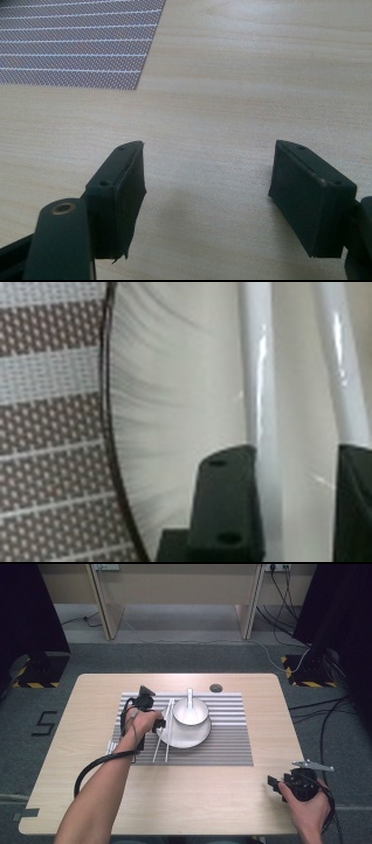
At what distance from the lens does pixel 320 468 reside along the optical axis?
155 mm

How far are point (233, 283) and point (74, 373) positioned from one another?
0.150 ft

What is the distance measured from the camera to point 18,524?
141mm

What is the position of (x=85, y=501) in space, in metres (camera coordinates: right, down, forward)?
(-0.023, 0.019, 0.146)

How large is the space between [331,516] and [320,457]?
0.051ft

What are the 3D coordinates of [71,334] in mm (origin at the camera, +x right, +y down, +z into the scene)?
(-27, -21, 152)

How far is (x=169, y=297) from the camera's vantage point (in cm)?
14.3

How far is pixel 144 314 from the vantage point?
0.442ft

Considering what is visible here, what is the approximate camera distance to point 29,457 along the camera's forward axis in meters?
0.145

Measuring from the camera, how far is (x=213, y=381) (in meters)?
0.150

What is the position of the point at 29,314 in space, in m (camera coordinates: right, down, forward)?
(-0.036, -0.025, 0.150)

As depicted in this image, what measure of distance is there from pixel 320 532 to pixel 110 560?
0.172 feet

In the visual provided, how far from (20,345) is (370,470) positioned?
0.092 meters

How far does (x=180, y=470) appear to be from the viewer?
0.140 metres

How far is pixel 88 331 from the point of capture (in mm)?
153

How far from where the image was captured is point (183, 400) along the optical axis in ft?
0.476
